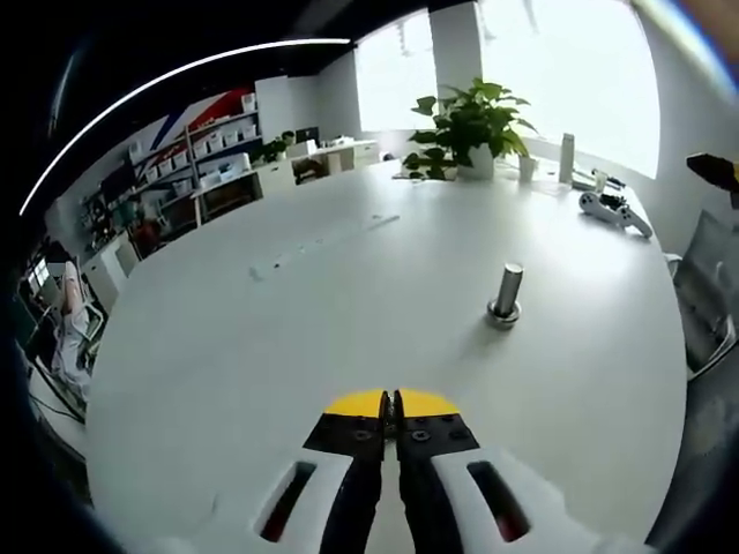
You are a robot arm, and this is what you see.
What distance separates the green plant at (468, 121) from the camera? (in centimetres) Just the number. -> 60.3
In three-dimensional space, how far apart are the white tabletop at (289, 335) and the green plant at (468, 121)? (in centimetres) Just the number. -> 74.6
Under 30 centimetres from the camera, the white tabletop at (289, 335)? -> Yes.
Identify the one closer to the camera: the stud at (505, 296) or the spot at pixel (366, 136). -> stud at (505, 296)
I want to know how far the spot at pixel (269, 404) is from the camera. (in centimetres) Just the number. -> 18.4
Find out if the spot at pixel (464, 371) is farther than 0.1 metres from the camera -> Yes.
